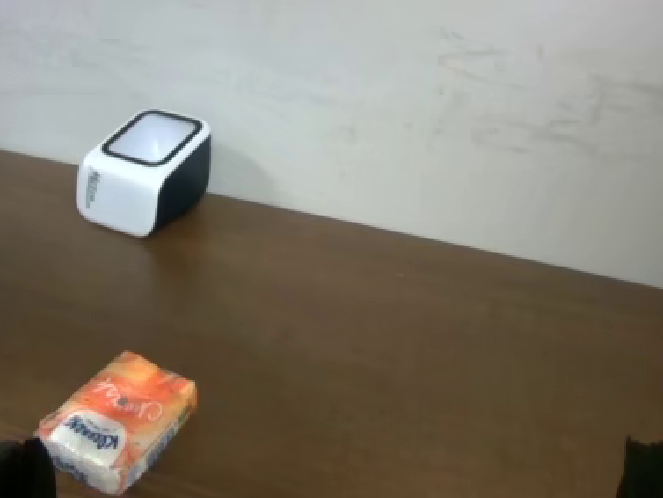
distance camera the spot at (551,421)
About 38.9 cm.
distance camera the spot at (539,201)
About 59.8 cm.
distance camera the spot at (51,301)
About 42.5 cm.
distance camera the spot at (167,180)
About 52.5 cm.
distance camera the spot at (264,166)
About 63.8 cm.
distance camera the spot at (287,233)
About 59.5 cm.
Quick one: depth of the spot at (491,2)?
52.9 cm.
